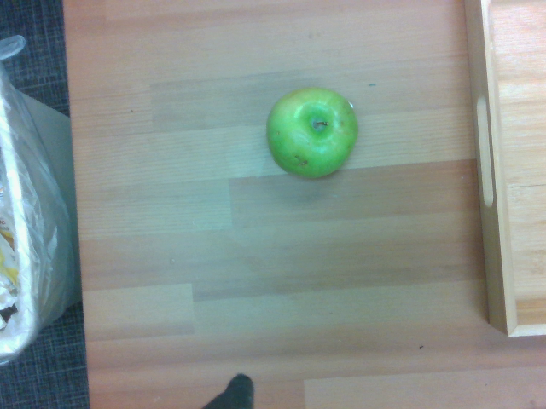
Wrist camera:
the spot at pixel (x=412, y=135) depth from viewpoint: 16.4 inches.
the apple seen at (x=312, y=131) depth: 14.8 inches.
the light-wood tray seen at (x=498, y=169) z-depth: 14.7 inches.
camera-to-spot at pixel (x=452, y=340) distance: 16.1 inches.
est. distance the light-wood tray seen at (x=498, y=169) to the spot at pixel (x=412, y=135): 2.8 inches.
